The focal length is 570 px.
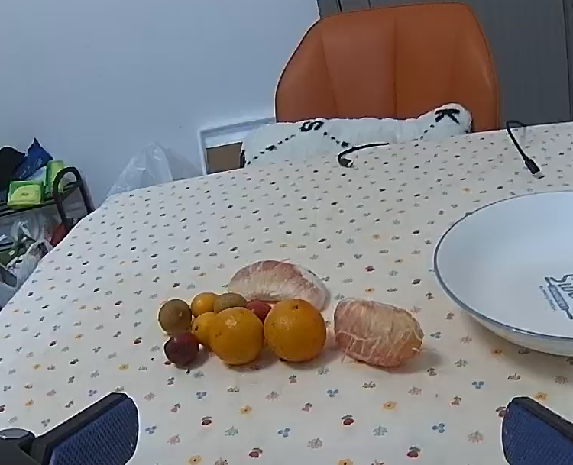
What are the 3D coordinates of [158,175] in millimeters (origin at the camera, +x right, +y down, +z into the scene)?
(-414, -187, 1815)

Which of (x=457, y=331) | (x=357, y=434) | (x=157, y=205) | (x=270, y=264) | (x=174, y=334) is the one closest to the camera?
(x=357, y=434)

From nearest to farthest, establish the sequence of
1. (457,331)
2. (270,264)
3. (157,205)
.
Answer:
(457,331) → (270,264) → (157,205)

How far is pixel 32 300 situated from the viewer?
0.539 metres

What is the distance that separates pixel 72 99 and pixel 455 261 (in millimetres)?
1900

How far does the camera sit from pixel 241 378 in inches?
14.47

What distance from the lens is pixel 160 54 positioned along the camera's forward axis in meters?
1.888

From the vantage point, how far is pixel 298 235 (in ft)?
1.805

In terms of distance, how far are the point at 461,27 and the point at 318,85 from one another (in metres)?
0.320

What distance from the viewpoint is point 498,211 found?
0.431m

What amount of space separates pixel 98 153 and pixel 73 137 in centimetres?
11.5

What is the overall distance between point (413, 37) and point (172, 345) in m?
0.903

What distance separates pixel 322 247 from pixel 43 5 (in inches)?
71.11

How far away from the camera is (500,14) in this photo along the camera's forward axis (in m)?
1.728

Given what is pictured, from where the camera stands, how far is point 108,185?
2106mm

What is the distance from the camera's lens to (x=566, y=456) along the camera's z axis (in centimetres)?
9.3

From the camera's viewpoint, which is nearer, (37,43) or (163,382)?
(163,382)

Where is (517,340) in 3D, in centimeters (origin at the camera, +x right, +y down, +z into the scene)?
(13.2, 6.1, 30.5)

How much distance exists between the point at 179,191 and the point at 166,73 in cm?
129.7

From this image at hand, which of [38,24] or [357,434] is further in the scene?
[38,24]

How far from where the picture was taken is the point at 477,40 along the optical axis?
0.976 metres

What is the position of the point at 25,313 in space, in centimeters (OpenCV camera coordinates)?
(-25.8, 7.6, 51.7)

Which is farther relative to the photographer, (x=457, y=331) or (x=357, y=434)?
(x=457, y=331)
